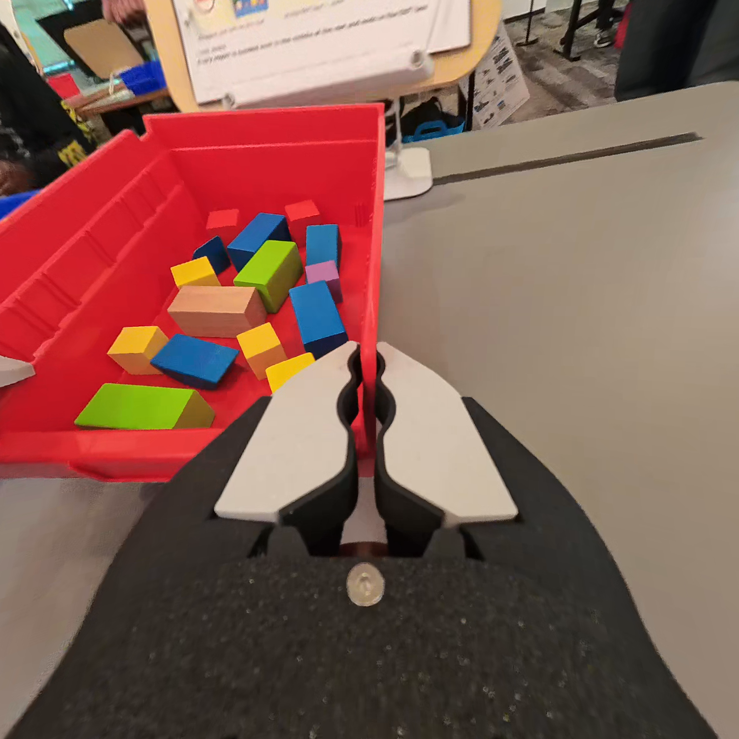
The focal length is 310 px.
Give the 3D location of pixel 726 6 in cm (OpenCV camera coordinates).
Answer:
(65.3, -66.3, 56.7)

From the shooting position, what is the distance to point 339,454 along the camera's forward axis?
0.249ft

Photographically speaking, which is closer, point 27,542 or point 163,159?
point 27,542

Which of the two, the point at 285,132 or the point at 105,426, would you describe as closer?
the point at 105,426

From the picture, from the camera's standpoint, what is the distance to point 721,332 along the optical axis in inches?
8.14

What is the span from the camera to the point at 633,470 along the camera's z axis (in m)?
0.166

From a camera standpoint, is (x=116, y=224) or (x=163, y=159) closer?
(x=116, y=224)

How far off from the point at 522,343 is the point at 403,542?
161 millimetres

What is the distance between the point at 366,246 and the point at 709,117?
48.2cm

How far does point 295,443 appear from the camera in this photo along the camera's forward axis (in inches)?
3.11

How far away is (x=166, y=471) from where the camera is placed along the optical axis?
0.148 metres

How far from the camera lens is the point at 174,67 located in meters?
0.326

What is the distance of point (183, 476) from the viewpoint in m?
0.070

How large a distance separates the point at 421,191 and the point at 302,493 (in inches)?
16.91

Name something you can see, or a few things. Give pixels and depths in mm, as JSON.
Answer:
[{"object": "grey table", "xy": [560, 320], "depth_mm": 238}, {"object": "long green block", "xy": [140, 405], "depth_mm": 178}, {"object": "white stand", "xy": [408, 172], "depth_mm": 446}]

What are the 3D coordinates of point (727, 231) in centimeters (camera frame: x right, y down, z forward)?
(30.4, -11.7, 26.3)

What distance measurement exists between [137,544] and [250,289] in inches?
8.06

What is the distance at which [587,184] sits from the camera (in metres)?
0.349
